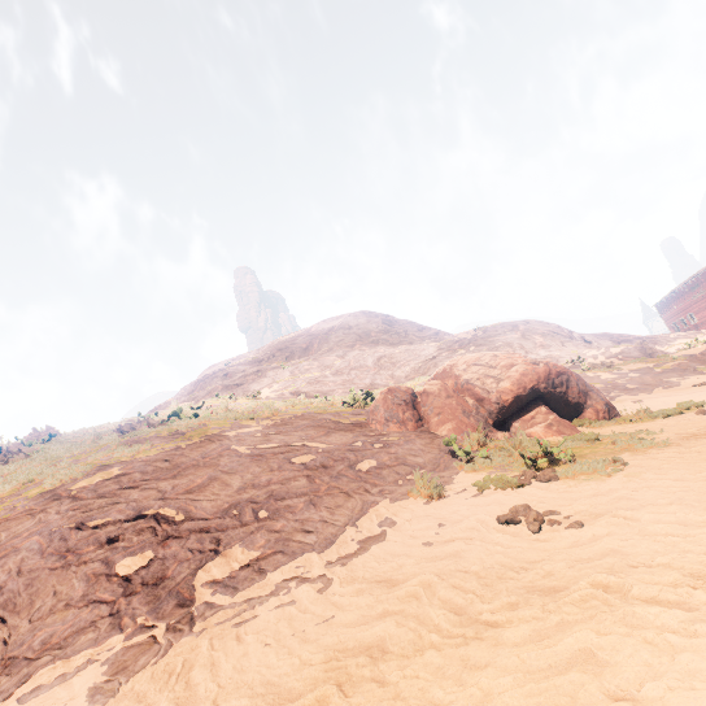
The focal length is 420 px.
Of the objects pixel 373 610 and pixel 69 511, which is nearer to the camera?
pixel 373 610

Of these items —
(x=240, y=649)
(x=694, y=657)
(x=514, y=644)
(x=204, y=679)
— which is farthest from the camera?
(x=240, y=649)

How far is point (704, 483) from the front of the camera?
4.05 m

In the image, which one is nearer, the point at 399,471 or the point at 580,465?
the point at 580,465

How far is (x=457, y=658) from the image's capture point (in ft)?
8.06

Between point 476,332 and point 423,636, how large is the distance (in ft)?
110

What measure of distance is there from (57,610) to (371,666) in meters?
3.57

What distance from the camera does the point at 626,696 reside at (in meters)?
1.70

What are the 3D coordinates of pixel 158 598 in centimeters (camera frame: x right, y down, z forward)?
(-199, 255, 421)

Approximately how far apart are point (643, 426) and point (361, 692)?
25.4ft

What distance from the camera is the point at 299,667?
9.40 feet

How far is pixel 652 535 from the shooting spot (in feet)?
10.7

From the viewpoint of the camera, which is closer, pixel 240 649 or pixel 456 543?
pixel 240 649

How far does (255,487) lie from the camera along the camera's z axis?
20.6ft

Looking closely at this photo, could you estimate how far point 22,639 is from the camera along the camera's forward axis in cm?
395

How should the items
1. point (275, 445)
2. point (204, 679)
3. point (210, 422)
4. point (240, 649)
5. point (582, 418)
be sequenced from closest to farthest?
point (204, 679), point (240, 649), point (275, 445), point (582, 418), point (210, 422)

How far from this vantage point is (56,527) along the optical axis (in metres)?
5.43

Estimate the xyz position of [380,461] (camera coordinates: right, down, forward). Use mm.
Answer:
(504, 1969, 7300)

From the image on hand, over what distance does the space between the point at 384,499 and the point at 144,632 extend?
329 centimetres

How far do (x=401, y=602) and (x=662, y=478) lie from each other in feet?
11.3

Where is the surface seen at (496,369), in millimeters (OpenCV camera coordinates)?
(3428, 439, 9802)

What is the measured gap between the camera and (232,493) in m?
6.10

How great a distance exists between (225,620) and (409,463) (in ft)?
13.8
